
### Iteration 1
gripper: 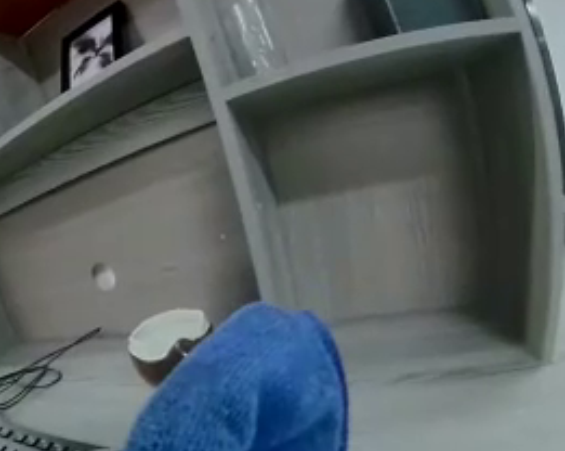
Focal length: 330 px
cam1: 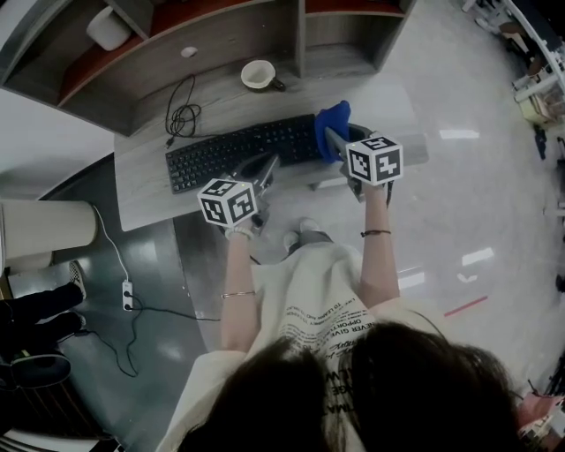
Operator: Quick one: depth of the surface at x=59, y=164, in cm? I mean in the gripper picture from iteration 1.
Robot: 42.6

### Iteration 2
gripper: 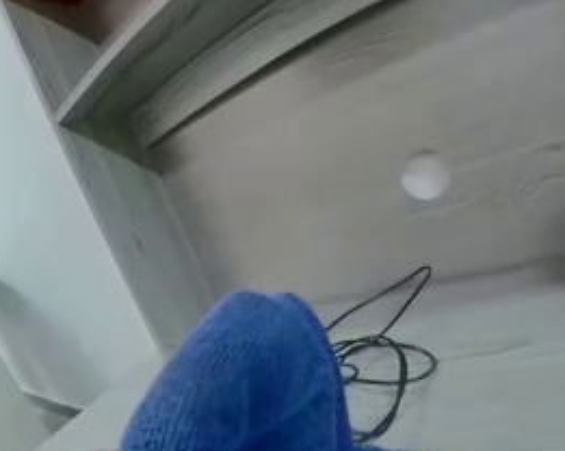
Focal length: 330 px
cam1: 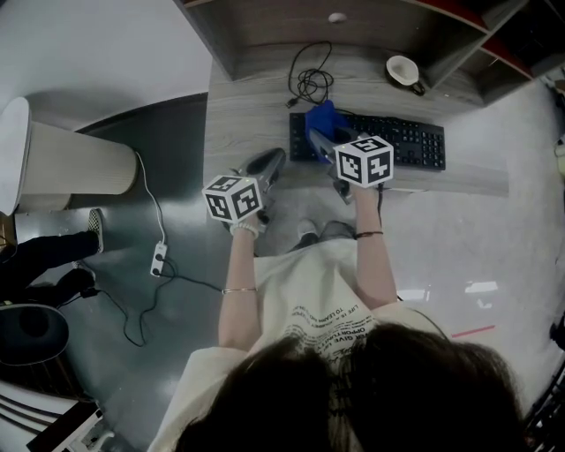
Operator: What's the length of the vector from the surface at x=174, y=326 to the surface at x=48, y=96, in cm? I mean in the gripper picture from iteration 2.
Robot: 33.0

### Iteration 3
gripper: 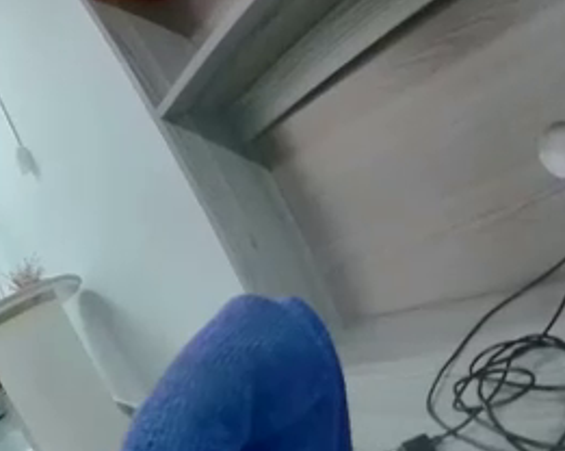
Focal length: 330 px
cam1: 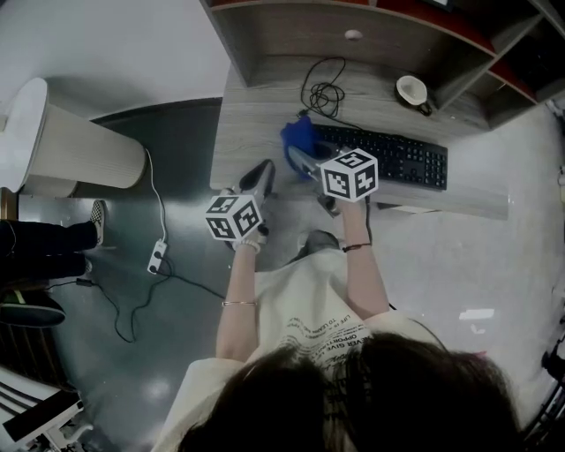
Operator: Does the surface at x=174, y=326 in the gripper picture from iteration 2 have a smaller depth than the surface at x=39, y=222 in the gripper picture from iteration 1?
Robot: yes
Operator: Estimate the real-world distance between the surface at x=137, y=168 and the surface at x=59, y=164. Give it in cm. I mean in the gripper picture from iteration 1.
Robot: 13.3
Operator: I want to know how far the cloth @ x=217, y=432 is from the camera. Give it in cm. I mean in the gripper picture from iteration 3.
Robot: 7.0
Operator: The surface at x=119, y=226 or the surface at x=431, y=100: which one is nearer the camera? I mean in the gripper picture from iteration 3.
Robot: surface at x=431, y=100
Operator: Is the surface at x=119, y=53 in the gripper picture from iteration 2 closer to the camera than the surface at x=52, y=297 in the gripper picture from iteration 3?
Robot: yes
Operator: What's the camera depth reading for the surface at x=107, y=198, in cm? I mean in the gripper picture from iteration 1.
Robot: 45.0
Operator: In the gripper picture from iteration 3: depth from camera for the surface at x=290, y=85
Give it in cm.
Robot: 39.6
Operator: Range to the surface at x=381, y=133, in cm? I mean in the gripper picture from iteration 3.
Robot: 37.8
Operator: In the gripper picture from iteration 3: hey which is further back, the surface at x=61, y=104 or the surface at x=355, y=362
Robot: surface at x=61, y=104
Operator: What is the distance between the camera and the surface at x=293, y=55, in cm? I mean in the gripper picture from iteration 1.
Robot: 38.9
